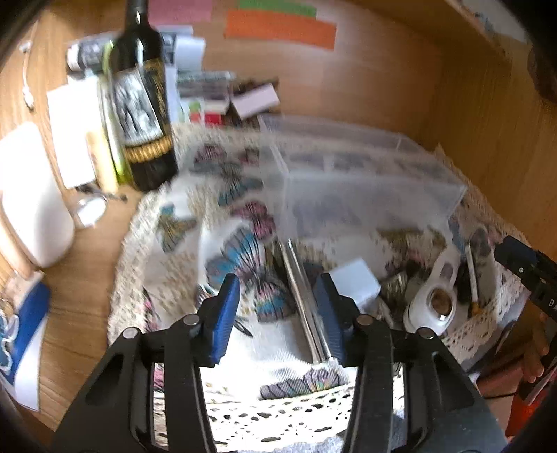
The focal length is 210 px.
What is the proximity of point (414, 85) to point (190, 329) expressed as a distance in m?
0.596

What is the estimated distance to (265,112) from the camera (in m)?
0.320

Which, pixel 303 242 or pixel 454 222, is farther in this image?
pixel 454 222

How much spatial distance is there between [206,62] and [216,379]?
1.423ft

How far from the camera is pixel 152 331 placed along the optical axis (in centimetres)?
11.7

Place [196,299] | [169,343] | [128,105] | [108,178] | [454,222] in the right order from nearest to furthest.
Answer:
[169,343], [196,299], [128,105], [108,178], [454,222]

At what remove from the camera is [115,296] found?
13.0cm

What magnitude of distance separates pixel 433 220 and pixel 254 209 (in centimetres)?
23.9

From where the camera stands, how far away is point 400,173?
13.74 inches

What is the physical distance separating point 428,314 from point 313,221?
0.409 feet

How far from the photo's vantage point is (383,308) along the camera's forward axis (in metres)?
0.152

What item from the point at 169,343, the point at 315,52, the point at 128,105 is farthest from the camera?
the point at 315,52

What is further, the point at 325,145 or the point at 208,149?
the point at 325,145

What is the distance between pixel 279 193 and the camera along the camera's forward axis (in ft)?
0.567

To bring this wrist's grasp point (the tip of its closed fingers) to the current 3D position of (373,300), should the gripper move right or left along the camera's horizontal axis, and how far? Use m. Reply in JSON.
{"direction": "right", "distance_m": 0.072}

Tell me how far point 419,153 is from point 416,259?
18.2cm

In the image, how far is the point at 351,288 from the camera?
0.134 metres

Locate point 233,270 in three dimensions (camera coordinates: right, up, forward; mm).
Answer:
(-36, -36, 166)

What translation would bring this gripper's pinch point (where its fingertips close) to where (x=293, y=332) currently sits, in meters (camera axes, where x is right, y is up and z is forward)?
(0.011, -0.039, 0.004)

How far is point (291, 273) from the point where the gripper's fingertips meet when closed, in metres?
0.038

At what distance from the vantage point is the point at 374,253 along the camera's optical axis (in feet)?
0.644

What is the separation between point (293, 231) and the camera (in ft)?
0.631

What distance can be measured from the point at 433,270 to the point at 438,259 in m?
0.023

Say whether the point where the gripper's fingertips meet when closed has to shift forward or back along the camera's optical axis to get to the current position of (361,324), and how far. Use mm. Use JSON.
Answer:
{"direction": "back", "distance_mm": 59}

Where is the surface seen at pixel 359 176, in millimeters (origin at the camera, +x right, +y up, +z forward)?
(63, 38, 156)

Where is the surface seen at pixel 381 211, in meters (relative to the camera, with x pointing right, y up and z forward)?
(0.102, 0.013, 0.195)

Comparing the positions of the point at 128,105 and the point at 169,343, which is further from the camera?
the point at 128,105
